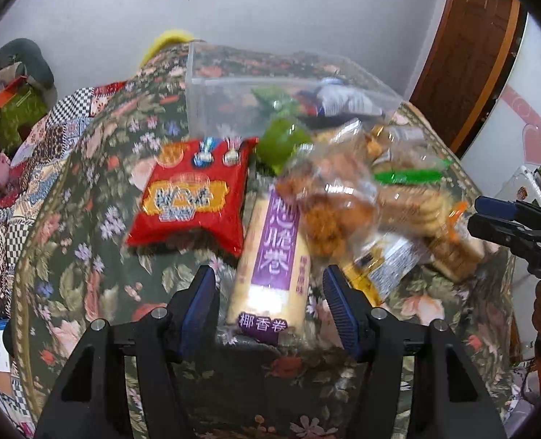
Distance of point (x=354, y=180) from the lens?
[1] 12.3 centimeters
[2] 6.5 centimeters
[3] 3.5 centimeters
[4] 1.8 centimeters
[1] 12.3 centimeters
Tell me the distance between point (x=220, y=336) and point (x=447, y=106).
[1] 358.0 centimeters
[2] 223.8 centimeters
[2] 223.8 centimeters
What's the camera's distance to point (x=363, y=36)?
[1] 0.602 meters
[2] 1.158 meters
[2] 1.158 meters
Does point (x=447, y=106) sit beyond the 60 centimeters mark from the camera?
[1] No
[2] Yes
[2] Yes
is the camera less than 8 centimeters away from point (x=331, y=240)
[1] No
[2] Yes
[1] No
